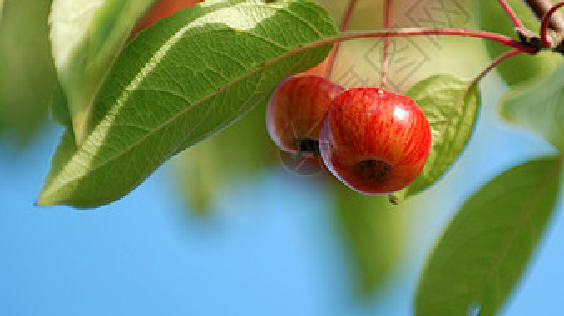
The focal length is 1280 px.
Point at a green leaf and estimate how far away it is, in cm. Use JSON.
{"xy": [185, 90], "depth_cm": 22.0}
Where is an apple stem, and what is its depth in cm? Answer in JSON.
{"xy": [388, 14], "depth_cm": 27.5}
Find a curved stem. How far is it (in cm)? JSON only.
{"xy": [353, 5], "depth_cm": 28.8}
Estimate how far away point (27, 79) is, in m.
0.307
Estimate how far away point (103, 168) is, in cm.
21.8
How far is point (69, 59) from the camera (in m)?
0.195
